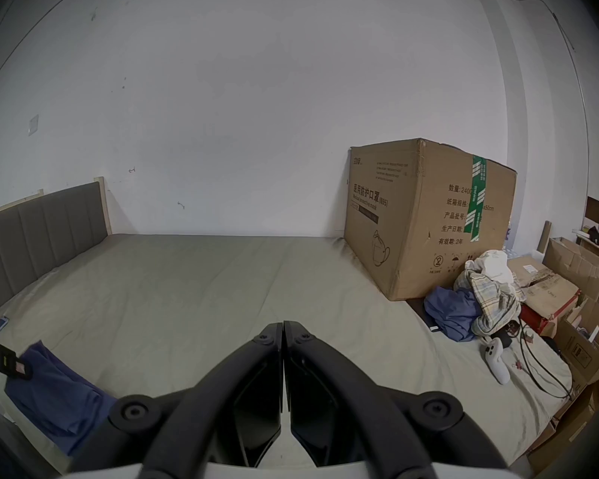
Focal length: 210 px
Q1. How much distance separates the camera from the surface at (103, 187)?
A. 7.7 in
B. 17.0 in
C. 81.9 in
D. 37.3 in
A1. D

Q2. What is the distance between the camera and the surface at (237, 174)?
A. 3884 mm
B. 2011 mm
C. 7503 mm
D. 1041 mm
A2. D

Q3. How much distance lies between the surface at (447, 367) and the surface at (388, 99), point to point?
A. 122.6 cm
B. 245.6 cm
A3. A

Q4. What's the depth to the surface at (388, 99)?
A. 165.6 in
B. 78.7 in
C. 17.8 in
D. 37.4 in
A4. D

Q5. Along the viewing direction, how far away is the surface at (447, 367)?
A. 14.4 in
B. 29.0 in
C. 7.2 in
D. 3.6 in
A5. A

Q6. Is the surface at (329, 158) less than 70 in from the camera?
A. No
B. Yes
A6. B

